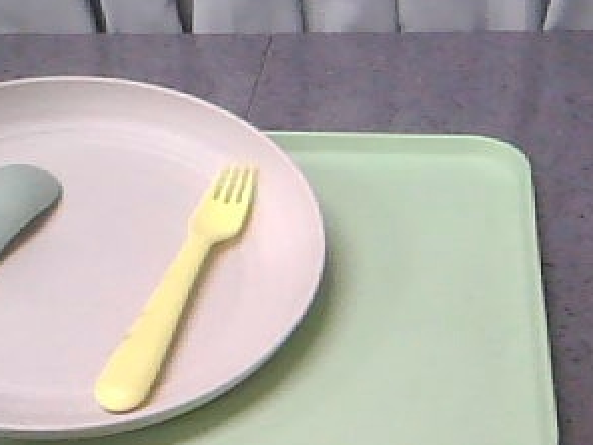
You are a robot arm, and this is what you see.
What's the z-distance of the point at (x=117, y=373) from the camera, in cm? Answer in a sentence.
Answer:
In camera coordinates, the point at (x=117, y=373) has a depth of 40.8 cm.
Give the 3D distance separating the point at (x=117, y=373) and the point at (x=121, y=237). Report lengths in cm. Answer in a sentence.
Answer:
In the real scene, the point at (x=117, y=373) and the point at (x=121, y=237) are separated by 11.6 cm, point to point.
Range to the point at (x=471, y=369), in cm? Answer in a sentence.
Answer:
The estimated depth of the point at (x=471, y=369) from the camera is 41.2 cm.
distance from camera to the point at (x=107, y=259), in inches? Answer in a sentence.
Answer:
The point at (x=107, y=259) lies at roughly 19.5 in from the camera.
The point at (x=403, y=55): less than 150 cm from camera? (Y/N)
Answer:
Y
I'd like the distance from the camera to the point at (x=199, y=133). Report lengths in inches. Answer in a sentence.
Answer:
The range from the camera to the point at (x=199, y=133) is 21.1 in.
